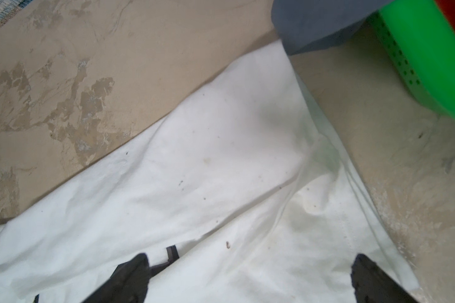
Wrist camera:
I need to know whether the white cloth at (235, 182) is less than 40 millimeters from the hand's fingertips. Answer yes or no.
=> No
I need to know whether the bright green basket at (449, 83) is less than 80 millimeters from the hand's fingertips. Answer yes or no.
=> No
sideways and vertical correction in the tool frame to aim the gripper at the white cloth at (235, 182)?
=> Left: 13 millimeters, down: 23 millimeters
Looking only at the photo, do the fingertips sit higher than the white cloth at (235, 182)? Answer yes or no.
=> No
